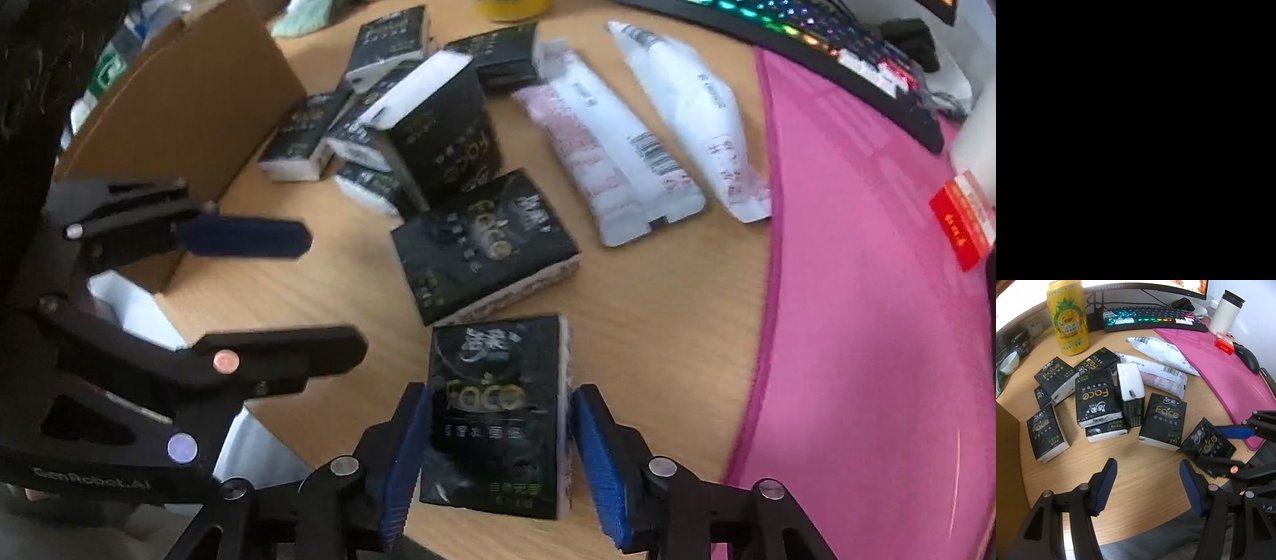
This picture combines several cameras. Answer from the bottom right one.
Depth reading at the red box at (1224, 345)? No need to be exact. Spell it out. twenty-five centimetres
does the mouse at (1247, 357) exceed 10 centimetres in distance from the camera yep
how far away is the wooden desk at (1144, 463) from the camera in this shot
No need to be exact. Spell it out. fourteen centimetres
